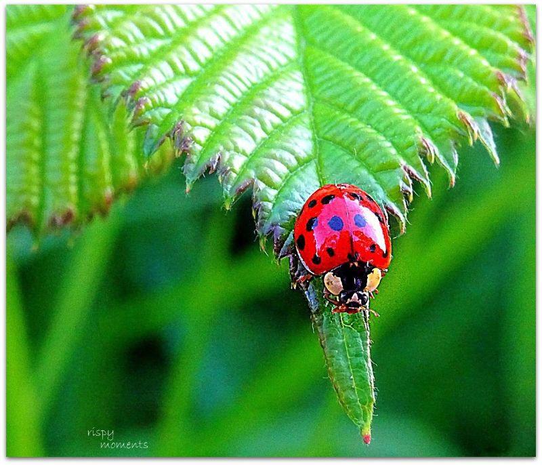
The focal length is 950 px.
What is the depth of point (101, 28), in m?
0.056
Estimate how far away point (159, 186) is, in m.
0.080
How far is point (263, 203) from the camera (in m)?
0.049
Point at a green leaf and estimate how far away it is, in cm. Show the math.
Pixel: (309, 93)
Opposite edges: (103, 86), (519, 99)
Apparent span = √((519 − 103)² + (99 − 86)²) = 416 px
Real span ≈ 2.4 cm
Depth = focal length × real span / apparent span = 950 × 2.4 / 416 = 5.5 cm
